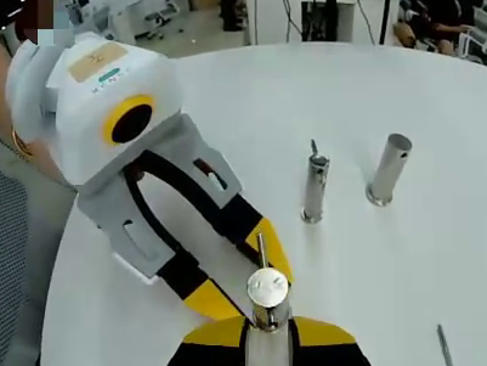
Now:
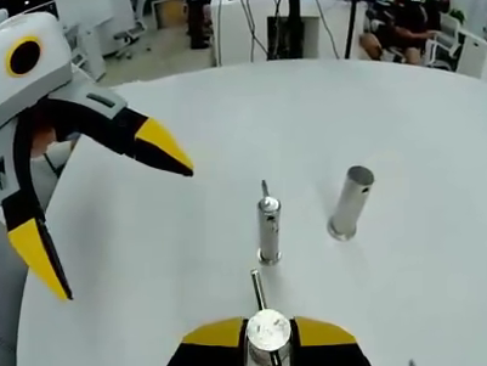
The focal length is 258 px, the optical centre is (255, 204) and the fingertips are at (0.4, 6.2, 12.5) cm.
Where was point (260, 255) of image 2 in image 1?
[303, 213]
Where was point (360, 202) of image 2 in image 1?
[398, 168]
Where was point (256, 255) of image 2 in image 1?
[300, 212]
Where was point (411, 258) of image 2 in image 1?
[441, 229]
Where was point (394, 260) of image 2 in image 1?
[426, 230]
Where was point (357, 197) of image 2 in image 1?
[396, 162]
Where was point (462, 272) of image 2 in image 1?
out of view
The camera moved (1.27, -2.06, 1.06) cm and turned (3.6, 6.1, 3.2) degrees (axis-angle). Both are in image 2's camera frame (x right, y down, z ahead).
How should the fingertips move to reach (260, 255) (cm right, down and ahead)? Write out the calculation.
In image 1: (303, 213)
Lens distortion: small
With the camera's turn undone = (303, 213) rotated by (-3.6, -6.1, -3.2) degrees = (276, 227)
Parallax in y = 227 − 255 = -28 px
Pixels from centre = 227 − 204 = 23 px
Depth = (focal length × move down − pixels from centre × move ahead) / parallax = (258 × (-2.06) − 23 × 1.06) / (-28) = (-531.48 − 24.38) / (-28) = -555.86 / (-28) = 19.9 cm
Right of the camera = (x − centre x) × depth / focal length = (260 − 255) × 19.9 / 258 = 0.4 cm
Down from the camera = (y − centre y) × depth / focal length = (255 − 204) × 19.9 / 258 = 3.9 cm
Offset = (right, down, depth) − fingertips = (0.4, 3.9, 19.9) − (0.4, 6.2, 12.5) = (0.0, -2.3, 7.4) cm
Between the fingers? no
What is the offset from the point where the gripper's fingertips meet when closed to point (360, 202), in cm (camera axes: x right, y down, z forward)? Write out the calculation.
In image 1: (398, 168)
Lens distortion: too large to triangulate
Estimated depth ≈ 17.1 cm
Right of the camera ≈ 7.4 cm
Down from the camera ≈ -0.2 cm
Offset = (right, down, depth) − fingertips = (7.4, -0.2, 17.1) − (0.4, 6.2, 12.5) = (7.0, -6.4, 4.6) cm
Between the fingers? no
